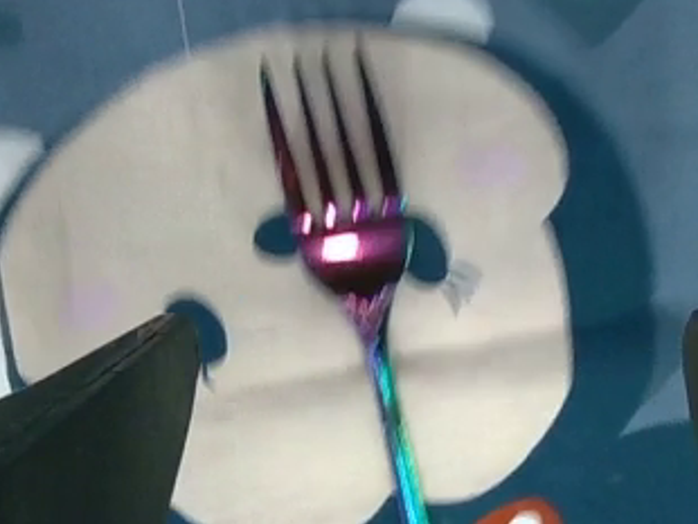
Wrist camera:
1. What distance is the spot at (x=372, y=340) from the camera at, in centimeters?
approx. 21.7cm
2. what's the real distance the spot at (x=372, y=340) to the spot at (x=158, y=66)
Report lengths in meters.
approx. 0.081m
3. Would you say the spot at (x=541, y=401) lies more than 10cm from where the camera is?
yep
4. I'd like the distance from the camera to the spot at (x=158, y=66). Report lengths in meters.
approx. 0.197m
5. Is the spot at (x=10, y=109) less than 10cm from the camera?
nope
